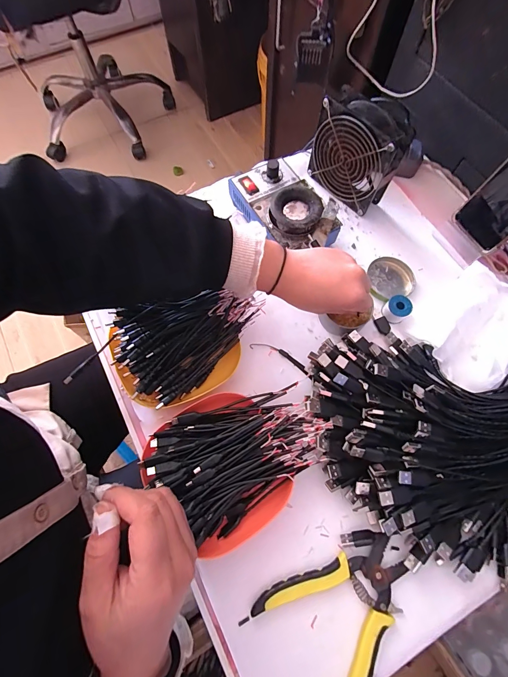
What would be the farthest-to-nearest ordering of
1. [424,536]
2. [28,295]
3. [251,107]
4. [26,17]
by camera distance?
[251,107], [26,17], [424,536], [28,295]

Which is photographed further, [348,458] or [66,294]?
[348,458]

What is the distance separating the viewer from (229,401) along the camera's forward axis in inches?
13.49

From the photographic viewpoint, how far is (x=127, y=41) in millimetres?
1496

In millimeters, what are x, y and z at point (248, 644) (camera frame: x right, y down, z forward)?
(-5, 288, 293)

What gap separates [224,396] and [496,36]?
1.778 feet

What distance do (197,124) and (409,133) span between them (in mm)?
1167

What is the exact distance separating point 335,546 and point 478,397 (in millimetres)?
226

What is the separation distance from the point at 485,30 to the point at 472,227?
231mm

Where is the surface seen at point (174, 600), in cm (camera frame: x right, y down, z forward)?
(-5.0, 16.3, 19.4)

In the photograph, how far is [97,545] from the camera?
0.200 meters

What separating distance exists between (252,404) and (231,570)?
6.51 inches

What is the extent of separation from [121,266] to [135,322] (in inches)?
4.13

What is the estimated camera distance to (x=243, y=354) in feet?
1.287

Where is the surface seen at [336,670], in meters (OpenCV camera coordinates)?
(0.075, 0.300, 0.282)

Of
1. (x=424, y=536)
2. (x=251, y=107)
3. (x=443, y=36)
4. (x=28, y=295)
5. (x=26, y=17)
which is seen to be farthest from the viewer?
(x=251, y=107)

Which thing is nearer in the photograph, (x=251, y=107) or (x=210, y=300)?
(x=210, y=300)

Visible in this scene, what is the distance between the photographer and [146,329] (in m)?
0.347

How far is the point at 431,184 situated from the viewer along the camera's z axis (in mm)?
505

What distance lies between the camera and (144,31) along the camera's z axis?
1.540 m

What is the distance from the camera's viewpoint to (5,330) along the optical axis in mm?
879

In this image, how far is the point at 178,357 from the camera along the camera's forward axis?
0.350 metres

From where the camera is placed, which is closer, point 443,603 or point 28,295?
point 28,295
